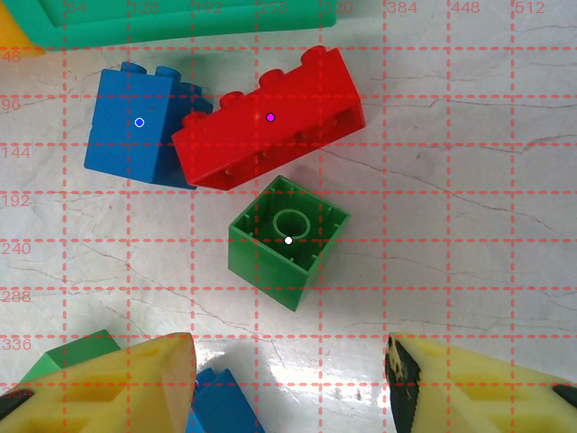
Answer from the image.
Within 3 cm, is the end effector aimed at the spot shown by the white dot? Yep.
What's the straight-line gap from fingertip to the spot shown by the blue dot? Approximately 9.4 cm.
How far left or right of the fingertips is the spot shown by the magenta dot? 0.6 cm left.
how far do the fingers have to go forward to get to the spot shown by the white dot Approximately 3.6 cm.
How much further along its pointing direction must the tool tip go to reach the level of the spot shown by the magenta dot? Approximately 4.8 cm.
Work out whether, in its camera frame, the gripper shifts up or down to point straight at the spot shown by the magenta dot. Up.
